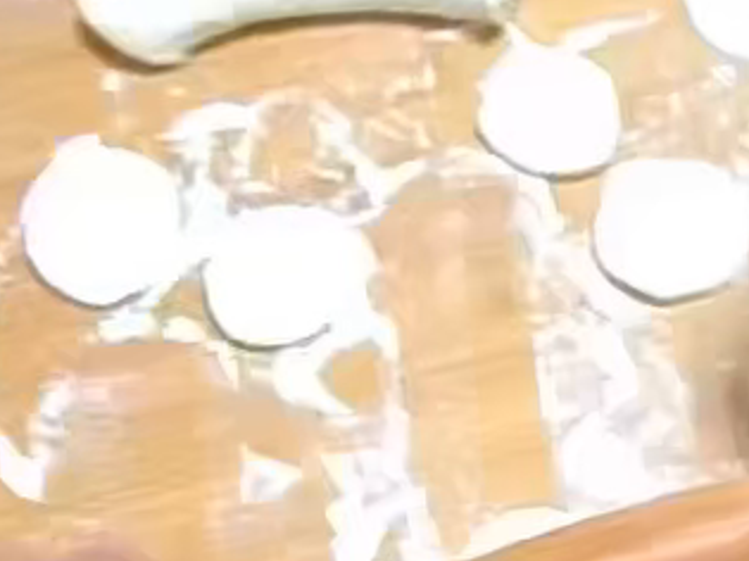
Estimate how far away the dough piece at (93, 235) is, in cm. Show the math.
Endpoints: (98, 139), (98, 311)
True size ≈ 4.7 cm
Apparent size = 311 - 139 = 172 px
Focal length ≈ 1550 px
Distance = focal length · true size / apparent size = 1550 · 4.7 / 172 = 42.4 cm
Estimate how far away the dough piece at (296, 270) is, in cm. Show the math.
Endpoints: (200, 277), (370, 277)
True size ≈ 4.6 cm
Apparent size = 370 - 200 = 170 px
Distance = focal length · true size / apparent size = 1550 · 4.6 / 170 = 41.9 cm
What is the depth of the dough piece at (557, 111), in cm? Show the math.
Endpoints: (475, 111), (620, 111)
True size ≈ 4.0 cm
Apparent size = 620 - 475 = 145 px
Distance = focal length · true size / apparent size = 1550 · 4.0 / 145 = 42.8 cm
